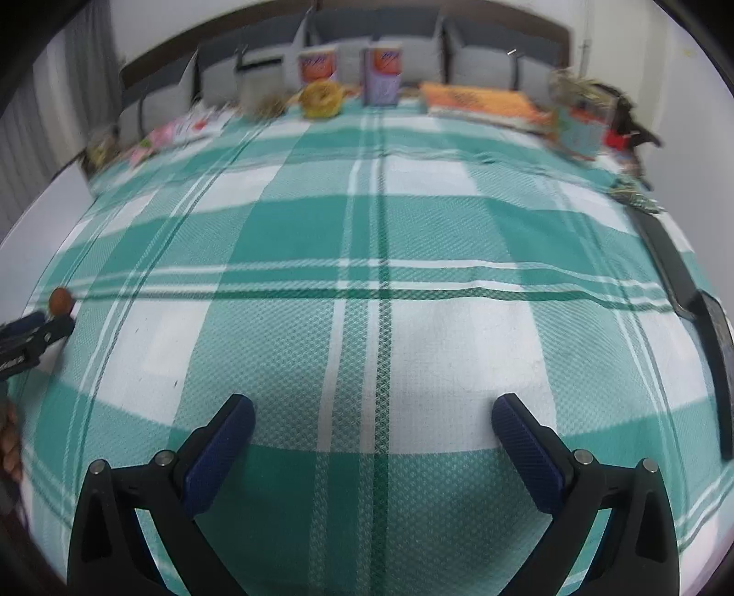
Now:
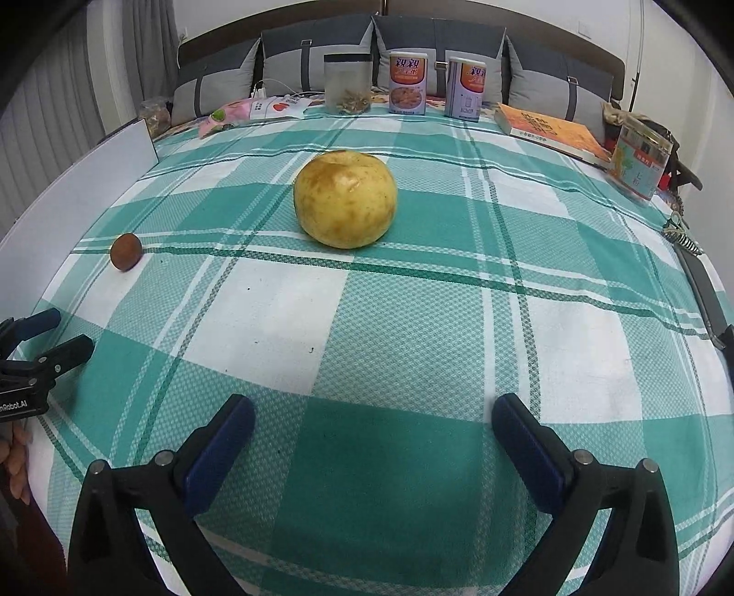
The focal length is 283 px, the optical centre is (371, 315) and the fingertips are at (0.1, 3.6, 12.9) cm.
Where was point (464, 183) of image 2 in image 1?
[350, 179]
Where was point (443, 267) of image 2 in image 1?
[297, 283]
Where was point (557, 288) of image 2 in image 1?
[439, 284]
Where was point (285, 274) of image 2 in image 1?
[163, 311]
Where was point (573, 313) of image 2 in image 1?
[456, 313]
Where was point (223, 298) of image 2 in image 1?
[121, 341]
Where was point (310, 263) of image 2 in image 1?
[184, 297]
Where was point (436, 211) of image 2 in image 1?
[309, 217]
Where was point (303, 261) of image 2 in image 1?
[179, 295]
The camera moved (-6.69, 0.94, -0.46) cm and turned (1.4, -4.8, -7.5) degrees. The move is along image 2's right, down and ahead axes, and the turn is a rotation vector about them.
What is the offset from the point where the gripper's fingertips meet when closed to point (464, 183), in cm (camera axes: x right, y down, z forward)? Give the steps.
Match in image 1: (350, 179)
Lens distortion: too large to triangulate
Depth by eye ≈ 22.5 cm
Right of the camera ≈ 8.4 cm
Down from the camera ≈ -11.8 cm
From the fingertips = (right, down, depth) - fingertips = (8.4, -11.8, 22.5) - (0.1, 3.6, 12.9) = (8.3, -15.4, 9.6) cm
Between the fingers? no
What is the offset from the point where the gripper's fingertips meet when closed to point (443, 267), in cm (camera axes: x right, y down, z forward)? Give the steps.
Match in image 1: (297, 283)
Lens distortion: small
Corrected for the turn = (297, 283) rotated by (-1.4, 4.8, 7.5) degrees = (326, 283)
Disparity in x = 326 - 443 = -117 px
Pixels from centre = 326 - 371 = -45 px
Depth = (focal length · move right - pixels from centre · move ahead) / disparity = (283 · (-6.69) - (-45) · (-0.46)) / (-117) = (-1893.27 - 20.7) / (-117) = -1913.97 / (-117) = 16.4 cm
Right of the camera ≈ 4.3 cm
Down from the camera ≈ -2.8 cm
From the fingertips = (right, down, depth) - fingertips = (4.3, -2.8, 16.4) - (0.1, 3.6, 12.9) = (4.2, -6.4, 3.5) cm
Between the fingers? no
